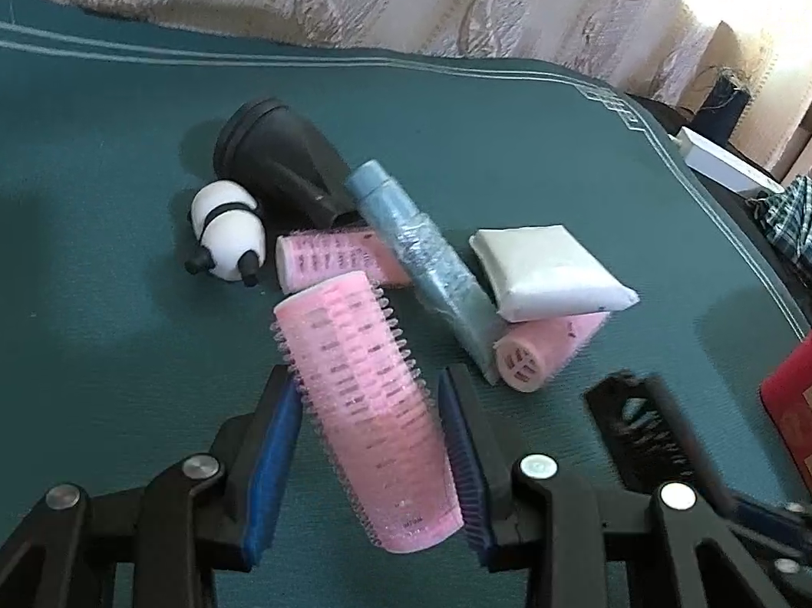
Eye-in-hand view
Distance to the camera of the held roller, compared with the white packet: closer.
The side of the image the blue tube must move toward to reach the white packet is the right.
To place the white packet at the held roller, the robot would have to move it horizontally to the left in the image.
